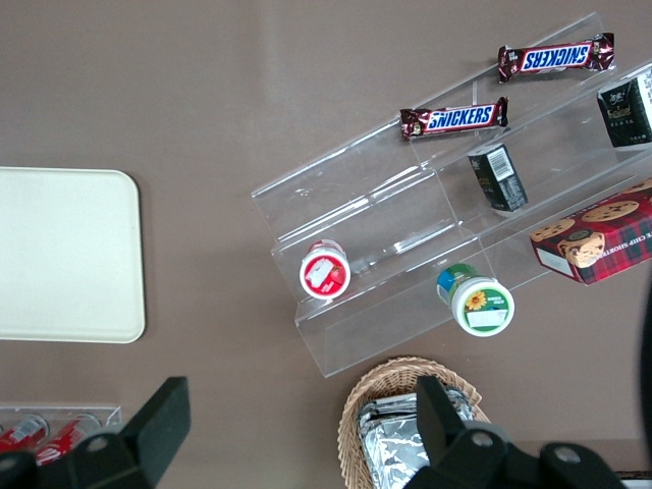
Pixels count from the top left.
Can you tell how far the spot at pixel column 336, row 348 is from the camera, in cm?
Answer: I'd say 53.0 cm.
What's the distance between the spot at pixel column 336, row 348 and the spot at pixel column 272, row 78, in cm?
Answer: My estimate is 36.9 cm.
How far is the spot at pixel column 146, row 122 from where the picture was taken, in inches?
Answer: 21.8 in or so.
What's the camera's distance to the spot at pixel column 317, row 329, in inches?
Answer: I'd say 22.9 in.
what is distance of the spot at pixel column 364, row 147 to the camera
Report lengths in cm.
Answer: I'd estimate 55.1 cm.
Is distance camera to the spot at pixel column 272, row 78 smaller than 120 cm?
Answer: Yes
